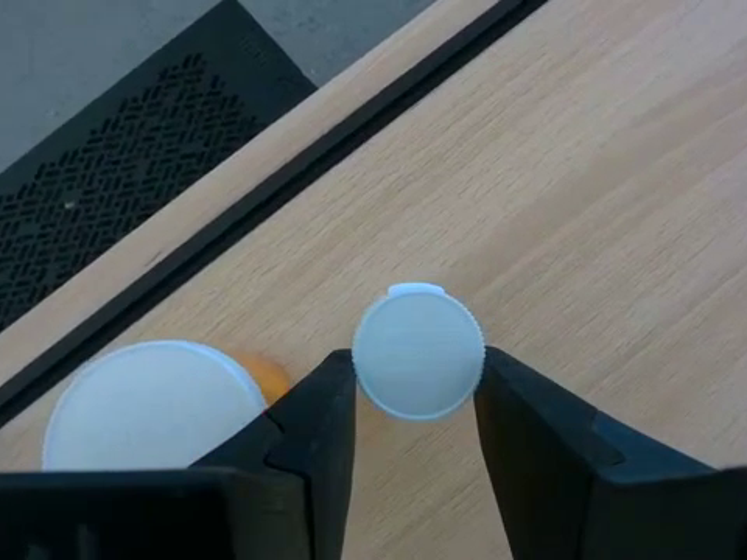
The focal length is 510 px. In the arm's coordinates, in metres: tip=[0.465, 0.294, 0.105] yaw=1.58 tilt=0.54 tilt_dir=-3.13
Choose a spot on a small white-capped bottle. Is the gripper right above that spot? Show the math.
Small white-capped bottle: pixel (419, 350)
Going straight down, the gripper lands at: (412, 372)
Gap right in the image ≈ 0.000 m
Gap up in the image ≈ 0.004 m
Image right, in the arm's axes = (cos(yaw), sin(yaw)) = (cos(1.58), sin(1.58)) = (-0.009, 1.000)
Image up, in the arm's axes = (-sin(yaw), cos(yaw)) = (-1.000, -0.009)
Move = gap right × image right + gap up × image up = 0.000 × (-0.009, 1.000) + 0.004 × (-1.000, -0.009) = (-0.004, 0.000) m
Goal = tip + move = (0.465, 0.294) + (-0.004, 0.000) = (0.461, 0.294) m
Length of the move = √((-0.004)² + 0.000²) = 0.004 m
Lined up (within 0.02 m)? 0.004 < 0.02, so yes
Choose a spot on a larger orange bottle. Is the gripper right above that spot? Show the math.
Larger orange bottle: pixel (151, 408)
Going straight down, the gripper lands at: (412, 372)
Gap right in the image ≈ -0.053 m
Gap up in the image ≈ -0.008 m
Image right, in the arm's axes = (cos(yaw), sin(yaw)) = (cos(1.58), sin(1.58)) = (-0.009, 1.000)
Image up, in the arm's axes = (-sin(yaw), cos(yaw)) = (-1.000, -0.009)
Move = gap right × image right + gap up × image up = -0.053 × (-0.009, 1.000) + (-0.008) × (-1.000, -0.009) = (0.008, -0.053) m
Goal = tip + move = (0.465, 0.294) + (0.008, -0.053) = (0.473, 0.241) m
Length of the move = √(0.008² + (-0.053)²) = 0.054 m
Lined up (within 0.02 m)? 0.054 ≥ 0.02, so no
